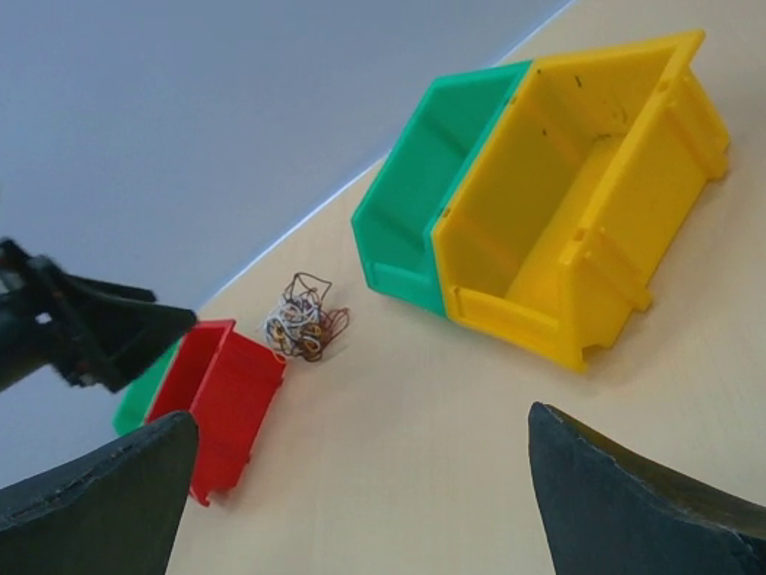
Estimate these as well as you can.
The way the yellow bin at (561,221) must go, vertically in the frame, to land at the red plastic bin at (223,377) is down.
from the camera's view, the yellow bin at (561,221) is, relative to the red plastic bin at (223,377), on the right.
